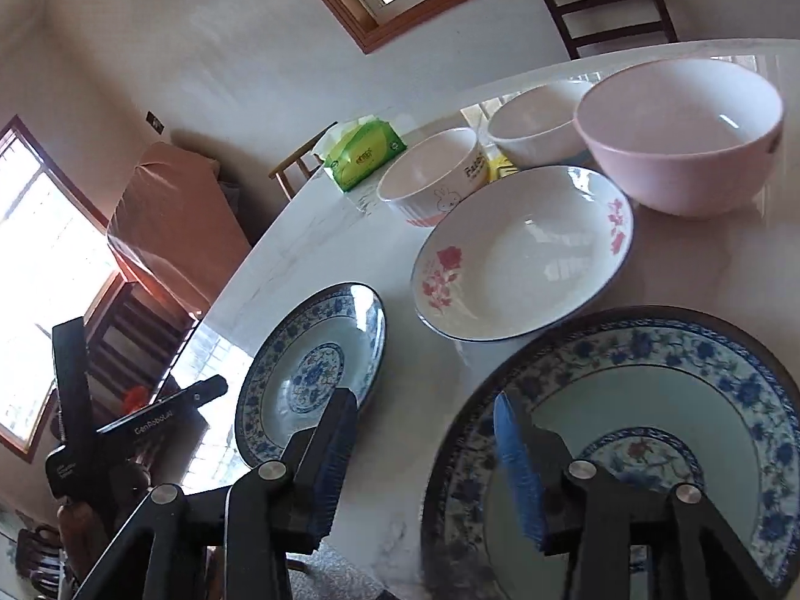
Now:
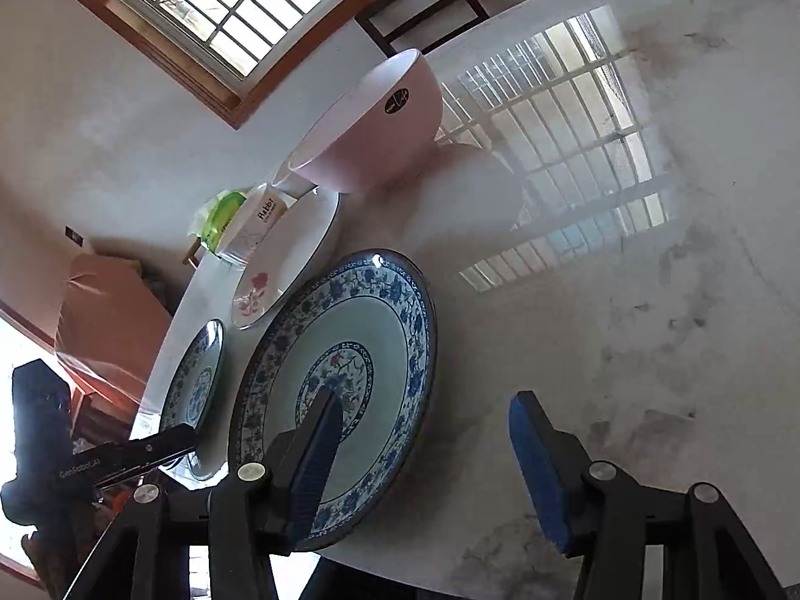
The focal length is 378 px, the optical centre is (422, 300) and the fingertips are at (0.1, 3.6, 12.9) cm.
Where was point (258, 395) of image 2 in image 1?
[478, 453]
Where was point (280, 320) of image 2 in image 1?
[534, 354]
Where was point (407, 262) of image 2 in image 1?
[777, 365]
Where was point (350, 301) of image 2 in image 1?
[662, 371]
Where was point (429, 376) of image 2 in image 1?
out of view
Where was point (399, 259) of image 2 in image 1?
[763, 353]
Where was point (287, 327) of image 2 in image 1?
[544, 368]
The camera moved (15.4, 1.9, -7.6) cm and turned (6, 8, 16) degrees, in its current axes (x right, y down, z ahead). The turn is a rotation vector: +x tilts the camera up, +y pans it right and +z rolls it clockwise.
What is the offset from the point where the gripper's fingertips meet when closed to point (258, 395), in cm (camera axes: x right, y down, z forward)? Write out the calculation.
Match in image 1: (478, 453)
Lens distortion: too large to triangulate
Depth ≈ 27.5 cm
Right of the camera ≈ -13.2 cm
Down from the camera ≈ 7.6 cm
From the fingertips = (right, down, depth) - fingertips = (-13.2, 7.6, 27.5) - (0.1, 3.6, 12.9) = (-13.3, 4.0, 14.6) cm
Between the fingers? no
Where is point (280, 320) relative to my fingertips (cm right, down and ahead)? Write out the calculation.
Match in image 1: (534, 354)
Lens distortion: small
Corrected for the turn = (534, 354) rotated by (-6, -8, -16) degrees = (496, 367)
Disparity in x = 496 - 280 = 216 px
Pixels from centre = 496 - 422 = 74 px
Depth = (focal length · move right - pixels from centre · move ahead) / disparity = (378 · 15.4 - 74 · (-7.6)) / 216 = (5821.2 - (-562.4)) / 216 = 6383.6 / 216 = 29.6 cm
Right of the camera ≈ -11.7 cm
Down from the camera ≈ 1.7 cm
From the fingertips = (right, down, depth) - fingertips = (-11.7, 1.7, 29.6) - (0.1, 3.6, 12.9) = (-11.8, -1.9, 16.7) cm
Between the fingers? no
